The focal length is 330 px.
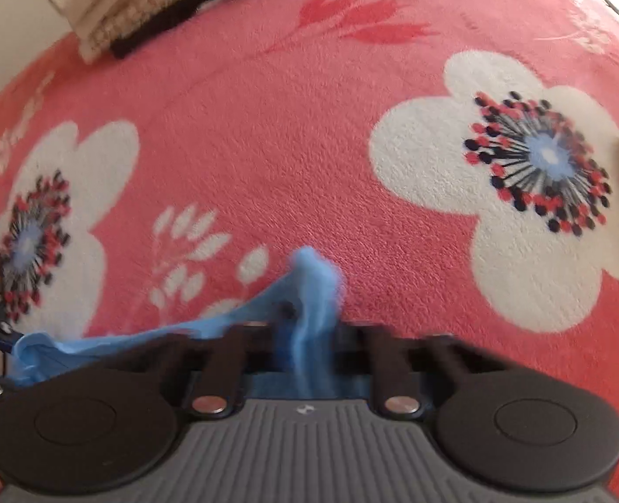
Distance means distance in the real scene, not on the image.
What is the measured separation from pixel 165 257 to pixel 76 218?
9.2cm

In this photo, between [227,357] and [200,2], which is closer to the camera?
[227,357]

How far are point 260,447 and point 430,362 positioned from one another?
1.96 inches

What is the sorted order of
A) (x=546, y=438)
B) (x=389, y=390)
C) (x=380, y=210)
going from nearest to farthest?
(x=546, y=438) < (x=389, y=390) < (x=380, y=210)

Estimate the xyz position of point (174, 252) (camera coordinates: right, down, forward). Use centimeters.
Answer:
(-7.6, 0.0, 17.8)

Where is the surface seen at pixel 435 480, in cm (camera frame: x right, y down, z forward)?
(2.0, 3.6, 4.1)

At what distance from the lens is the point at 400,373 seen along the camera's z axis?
72 mm

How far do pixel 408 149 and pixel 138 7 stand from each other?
30.4 centimetres

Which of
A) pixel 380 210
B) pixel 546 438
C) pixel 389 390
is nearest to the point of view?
pixel 546 438

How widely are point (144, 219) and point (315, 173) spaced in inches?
4.24

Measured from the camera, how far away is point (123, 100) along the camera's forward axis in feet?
0.748

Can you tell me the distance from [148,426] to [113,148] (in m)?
0.229

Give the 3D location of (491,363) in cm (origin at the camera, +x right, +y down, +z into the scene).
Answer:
(4.7, 2.8, 7.3)

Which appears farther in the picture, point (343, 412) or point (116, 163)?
point (116, 163)

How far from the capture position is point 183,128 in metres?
0.206

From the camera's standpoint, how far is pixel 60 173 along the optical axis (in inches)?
8.45

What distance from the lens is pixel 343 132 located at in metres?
0.189

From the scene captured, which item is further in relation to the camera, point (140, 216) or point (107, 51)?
point (107, 51)

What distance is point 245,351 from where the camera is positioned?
84 mm

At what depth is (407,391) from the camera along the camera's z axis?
0.065m

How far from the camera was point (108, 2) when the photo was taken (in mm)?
220

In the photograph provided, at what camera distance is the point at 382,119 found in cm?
19.0

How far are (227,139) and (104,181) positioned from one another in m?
0.097
